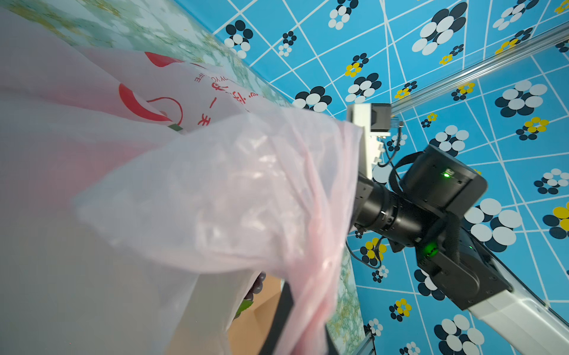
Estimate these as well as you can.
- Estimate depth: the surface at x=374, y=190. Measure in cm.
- Around 24.3 cm.
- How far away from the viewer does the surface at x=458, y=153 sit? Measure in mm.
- Around 675 mm.
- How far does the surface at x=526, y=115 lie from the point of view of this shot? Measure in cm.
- Around 59.9 cm.
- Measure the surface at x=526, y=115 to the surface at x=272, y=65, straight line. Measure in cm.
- Around 77.8 cm.
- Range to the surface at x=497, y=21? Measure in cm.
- Around 55.7 cm.
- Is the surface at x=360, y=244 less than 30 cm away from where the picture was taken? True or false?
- False.
